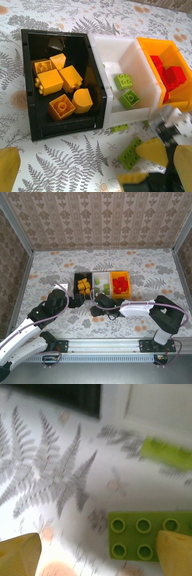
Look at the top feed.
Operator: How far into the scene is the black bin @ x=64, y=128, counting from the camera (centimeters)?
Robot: 25.0
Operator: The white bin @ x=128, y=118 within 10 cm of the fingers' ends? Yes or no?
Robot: no
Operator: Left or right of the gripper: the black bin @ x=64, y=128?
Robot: left
